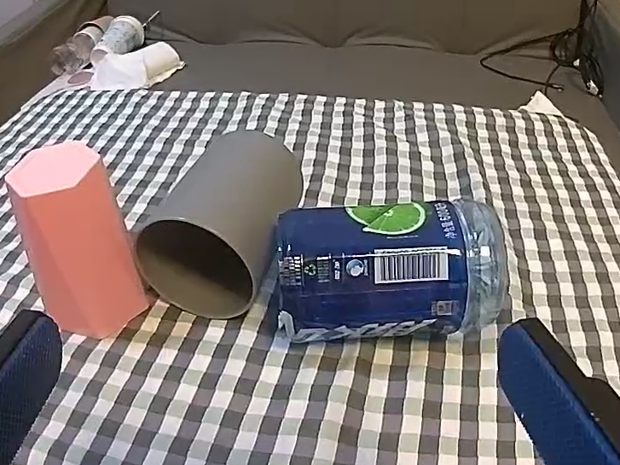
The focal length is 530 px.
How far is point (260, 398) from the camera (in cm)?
24.2
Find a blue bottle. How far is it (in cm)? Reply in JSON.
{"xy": [360, 271], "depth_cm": 23.7}
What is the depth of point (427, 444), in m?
0.21
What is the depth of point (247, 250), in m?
0.26
